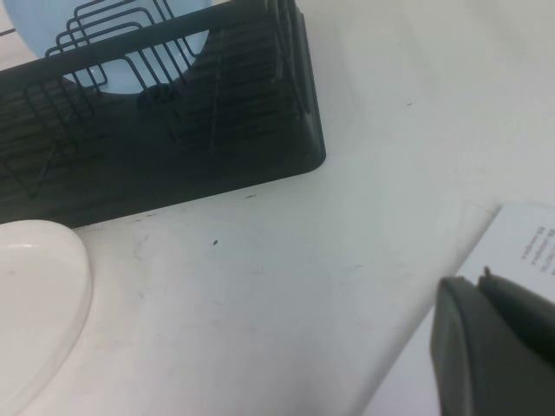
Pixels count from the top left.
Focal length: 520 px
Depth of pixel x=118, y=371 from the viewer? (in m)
0.297 m.
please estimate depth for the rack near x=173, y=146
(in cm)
40.8 cm.
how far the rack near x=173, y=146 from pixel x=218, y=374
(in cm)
19.6 cm.
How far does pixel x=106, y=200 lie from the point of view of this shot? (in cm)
39.9 cm.
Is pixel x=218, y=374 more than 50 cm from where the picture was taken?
No.
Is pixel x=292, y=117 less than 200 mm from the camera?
No.
